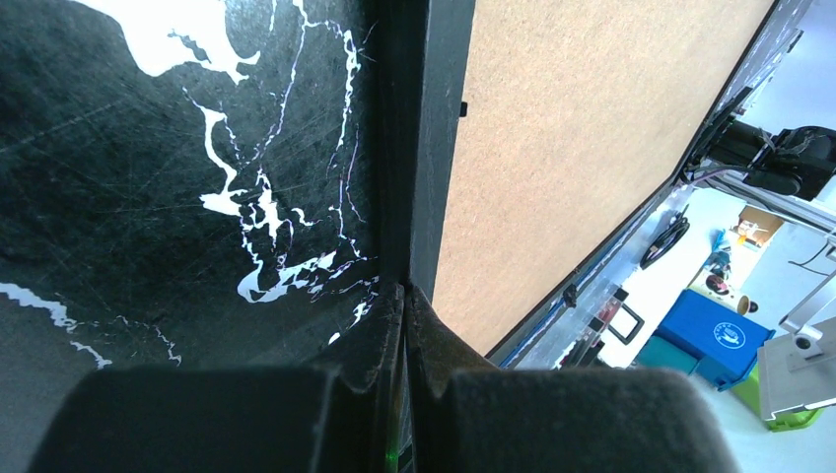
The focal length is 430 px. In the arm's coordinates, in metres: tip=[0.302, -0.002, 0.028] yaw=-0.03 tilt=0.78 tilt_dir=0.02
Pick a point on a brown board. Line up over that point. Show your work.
Brown board: pixel (596, 78)
Where the gripper would land: (384, 275)
Gap right in the image ≈ 0.128 m
Gap up in the image ≈ 0.030 m
Image right, in the arm's axes = (cos(yaw), sin(yaw)) = (cos(-0.03), sin(-0.03)) = (1.000, -0.030)
Image up, in the arm's axes = (-sin(yaw), cos(yaw)) = (0.030, 1.000)
Move = gap right * image right + gap up * image up = 0.128 * (1.000, -0.030) + 0.030 * (0.030, 1.000) = (0.129, 0.026) m
Target = tip + move = (0.302, -0.002) + (0.129, 0.026) = (0.431, 0.024) m
Distance to move = sqrt(0.129^2 + 0.026^2) = 0.132 m
Lined up to begin with (within 0.02 m)? 0.132 >= 0.02, so no
